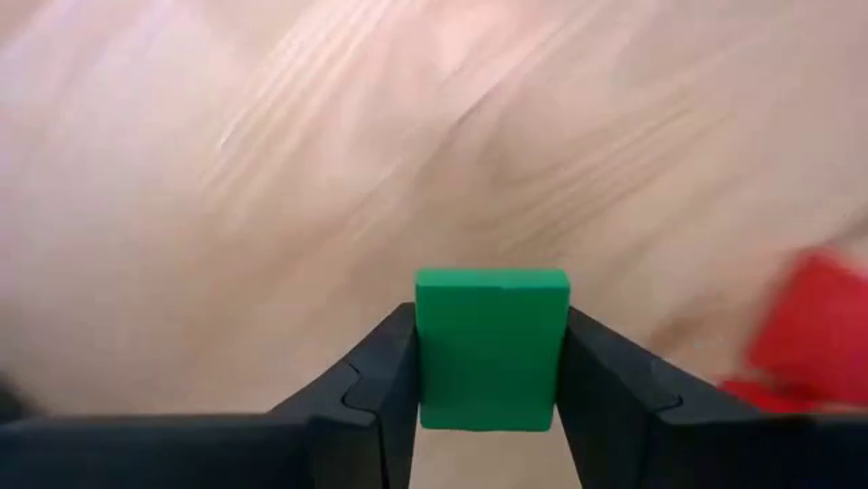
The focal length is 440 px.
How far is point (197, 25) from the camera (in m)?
0.109
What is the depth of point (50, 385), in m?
0.124
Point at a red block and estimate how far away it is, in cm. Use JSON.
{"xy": [809, 348], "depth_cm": 11.9}
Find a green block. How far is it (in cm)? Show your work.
Position in the image: (490, 311)
Edges: (421, 349), (559, 349)
Size in the image = 559 - 421 = 138 px
Physical size ≈ 2.8 cm
Distance from the camera = focal length × physical size / size in the image = 440 × 2.8 / 138 = 8.9 cm
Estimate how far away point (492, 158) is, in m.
0.118
